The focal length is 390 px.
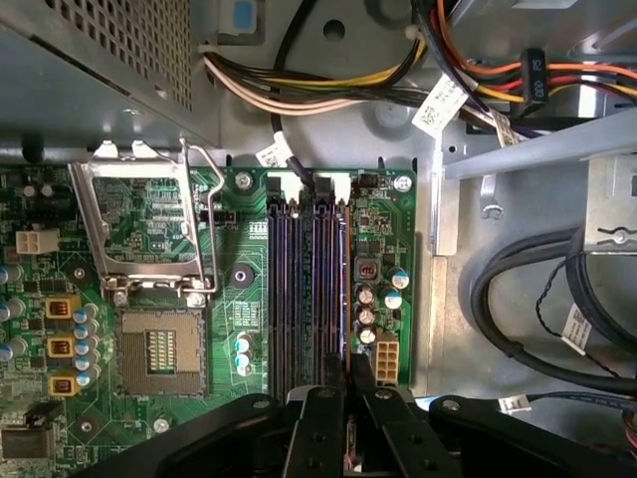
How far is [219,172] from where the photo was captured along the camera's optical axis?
6.09 inches

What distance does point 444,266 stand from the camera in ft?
0.65

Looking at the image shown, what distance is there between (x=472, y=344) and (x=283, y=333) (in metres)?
0.10

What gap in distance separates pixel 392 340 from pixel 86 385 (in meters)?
0.15

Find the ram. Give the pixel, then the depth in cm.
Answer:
[344,278], 17.3 cm

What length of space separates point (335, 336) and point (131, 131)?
0.376 ft

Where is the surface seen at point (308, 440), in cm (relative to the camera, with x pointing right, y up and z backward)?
(-0.2, -4.3, -8.5)

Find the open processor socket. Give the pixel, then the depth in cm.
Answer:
[158, 349], 18.5 cm

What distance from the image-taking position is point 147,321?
0.598 feet

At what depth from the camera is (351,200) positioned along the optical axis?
0.18 meters

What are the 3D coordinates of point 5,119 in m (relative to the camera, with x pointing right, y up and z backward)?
(-0.101, 0.040, -0.126)

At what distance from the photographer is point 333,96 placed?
17.6 centimetres

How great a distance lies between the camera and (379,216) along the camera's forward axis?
18.1cm

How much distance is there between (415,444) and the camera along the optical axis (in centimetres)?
8.4

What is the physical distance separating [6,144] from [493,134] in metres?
0.23

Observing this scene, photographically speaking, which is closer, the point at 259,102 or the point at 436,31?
the point at 436,31

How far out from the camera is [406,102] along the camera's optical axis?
0.17 meters

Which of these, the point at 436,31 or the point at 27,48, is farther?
the point at 436,31
